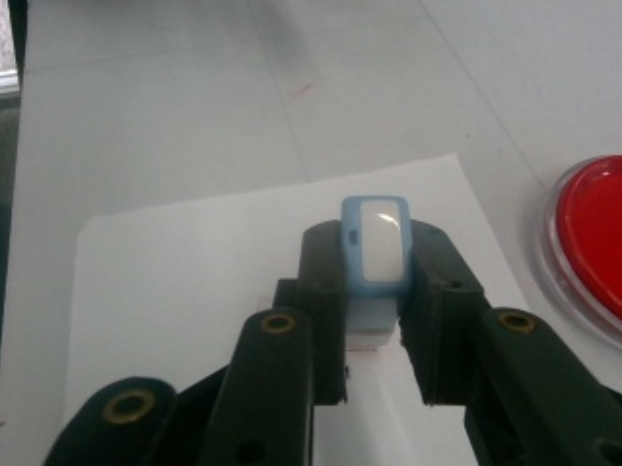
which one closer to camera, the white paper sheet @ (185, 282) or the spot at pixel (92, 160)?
white paper sheet @ (185, 282)
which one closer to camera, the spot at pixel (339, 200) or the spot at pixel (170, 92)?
spot at pixel (339, 200)
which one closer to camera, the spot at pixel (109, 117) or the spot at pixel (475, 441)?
spot at pixel (475, 441)
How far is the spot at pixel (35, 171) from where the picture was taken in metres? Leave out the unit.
0.17
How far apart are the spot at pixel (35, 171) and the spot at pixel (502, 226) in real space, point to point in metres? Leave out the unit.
0.18
